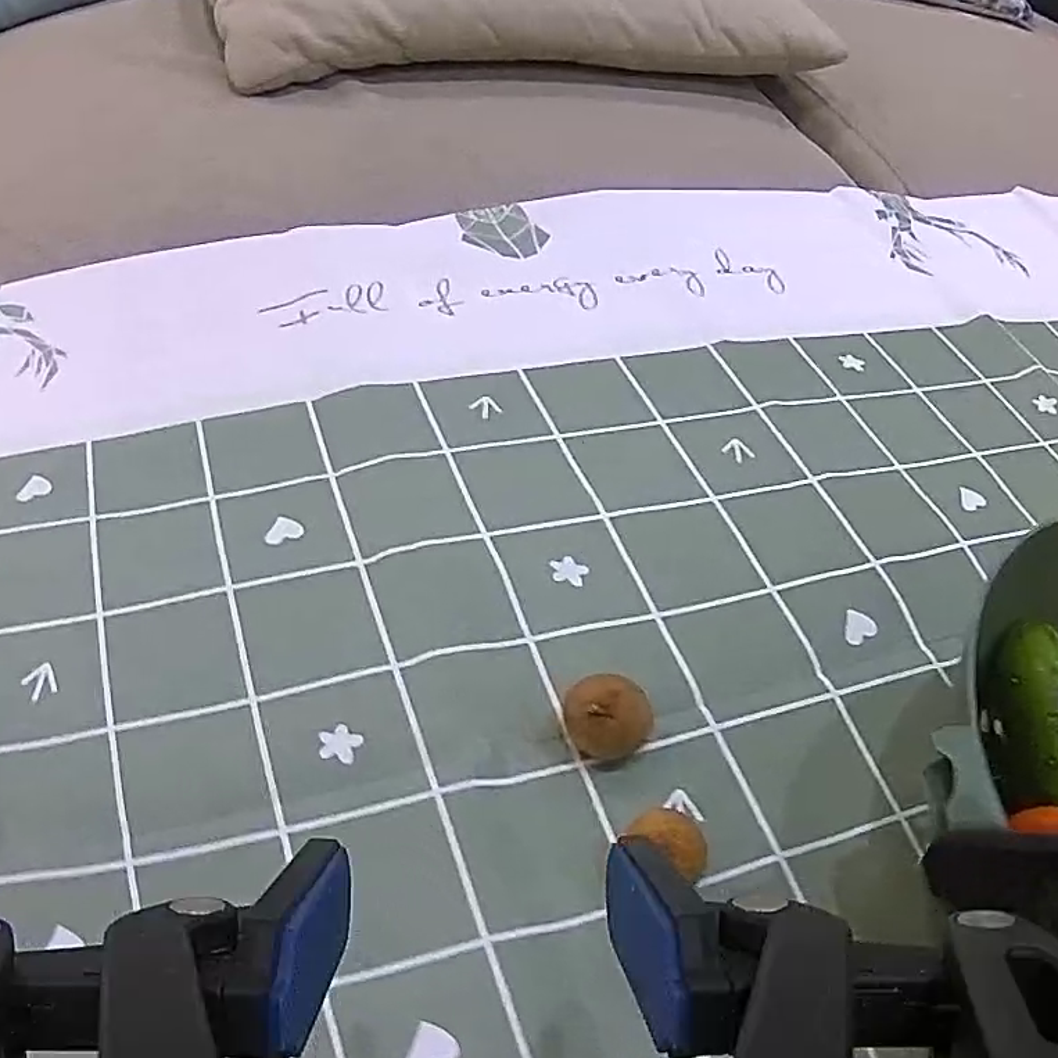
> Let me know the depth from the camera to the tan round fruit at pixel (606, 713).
31.0 centimetres
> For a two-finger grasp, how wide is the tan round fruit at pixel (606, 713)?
2.8 centimetres
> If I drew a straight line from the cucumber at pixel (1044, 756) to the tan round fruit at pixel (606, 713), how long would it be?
13.6 centimetres
